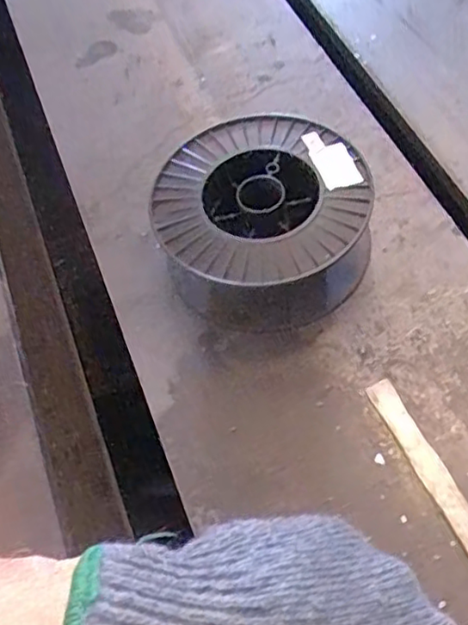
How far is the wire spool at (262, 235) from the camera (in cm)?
80.3
